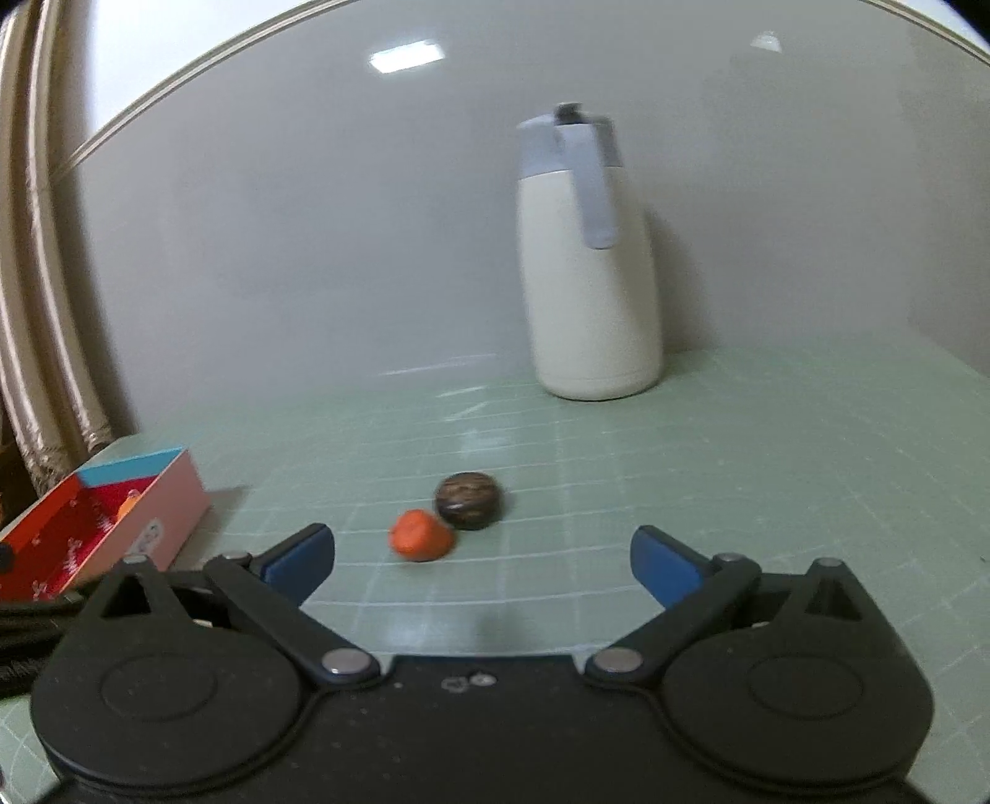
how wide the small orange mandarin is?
33 mm
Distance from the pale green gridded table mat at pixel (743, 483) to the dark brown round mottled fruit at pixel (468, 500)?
171 mm
